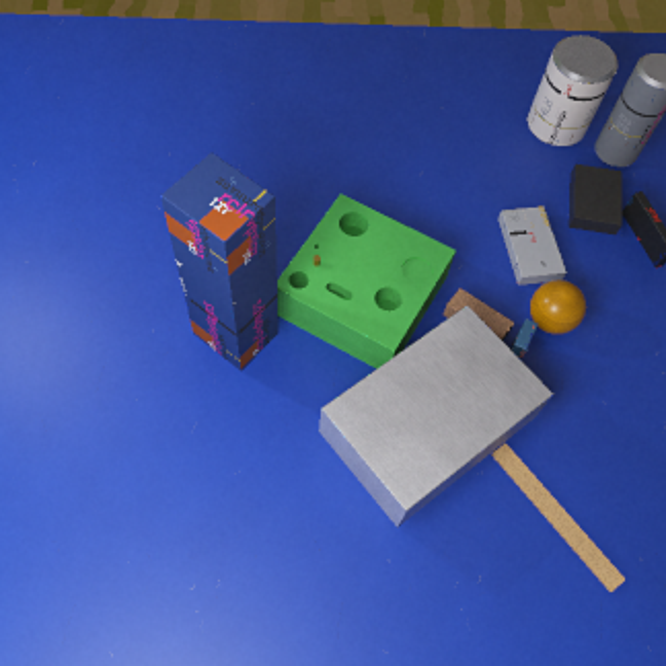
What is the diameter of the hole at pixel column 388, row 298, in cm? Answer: approx. 2.8 cm
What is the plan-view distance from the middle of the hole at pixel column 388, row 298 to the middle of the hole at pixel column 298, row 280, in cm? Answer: approx. 9.3 cm
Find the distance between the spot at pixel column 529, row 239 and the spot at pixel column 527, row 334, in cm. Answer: approx. 14.5 cm
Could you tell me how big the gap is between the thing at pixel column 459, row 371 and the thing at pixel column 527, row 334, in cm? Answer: approx. 1.4 cm
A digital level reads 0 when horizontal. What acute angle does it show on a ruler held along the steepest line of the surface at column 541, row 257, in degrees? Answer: approx. 0°
